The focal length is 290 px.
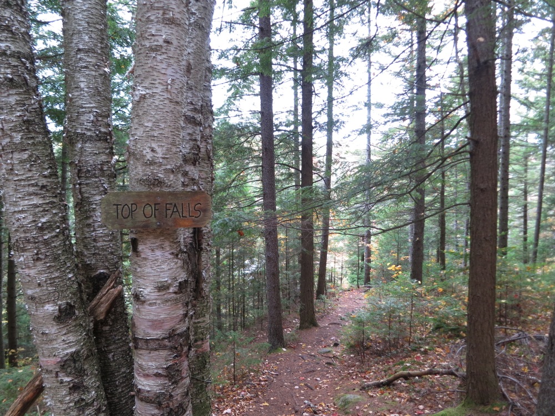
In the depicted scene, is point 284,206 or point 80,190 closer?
point 80,190

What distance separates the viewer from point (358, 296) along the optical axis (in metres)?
16.9

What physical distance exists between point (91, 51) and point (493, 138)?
470cm

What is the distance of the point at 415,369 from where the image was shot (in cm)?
549

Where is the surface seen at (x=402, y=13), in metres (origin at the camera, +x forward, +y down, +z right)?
(4.65, -3.15, 2.01)

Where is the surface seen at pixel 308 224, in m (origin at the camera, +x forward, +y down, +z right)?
(7.23, 0.41, 0.77)

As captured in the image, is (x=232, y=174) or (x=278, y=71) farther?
(x=232, y=174)

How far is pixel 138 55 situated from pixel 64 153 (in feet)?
22.8

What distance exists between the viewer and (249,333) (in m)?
12.0

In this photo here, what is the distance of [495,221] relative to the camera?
3803mm

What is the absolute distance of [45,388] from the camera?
204 centimetres

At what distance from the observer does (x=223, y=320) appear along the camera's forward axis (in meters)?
13.1

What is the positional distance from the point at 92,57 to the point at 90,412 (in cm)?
298

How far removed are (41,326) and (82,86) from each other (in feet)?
6.72

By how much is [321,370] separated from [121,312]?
597cm

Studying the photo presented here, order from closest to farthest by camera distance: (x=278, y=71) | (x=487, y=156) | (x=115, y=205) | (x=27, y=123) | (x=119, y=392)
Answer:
1. (x=115, y=205)
2. (x=27, y=123)
3. (x=119, y=392)
4. (x=487, y=156)
5. (x=278, y=71)

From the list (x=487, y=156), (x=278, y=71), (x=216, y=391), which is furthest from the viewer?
(x=278, y=71)

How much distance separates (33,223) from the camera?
1.99m

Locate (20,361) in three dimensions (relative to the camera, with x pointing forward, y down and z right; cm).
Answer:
(986, 528, -882)

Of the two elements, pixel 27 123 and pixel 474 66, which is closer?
pixel 27 123

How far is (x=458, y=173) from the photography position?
43.3 feet

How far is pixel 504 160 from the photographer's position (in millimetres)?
8852

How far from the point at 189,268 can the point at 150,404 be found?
35.2 inches
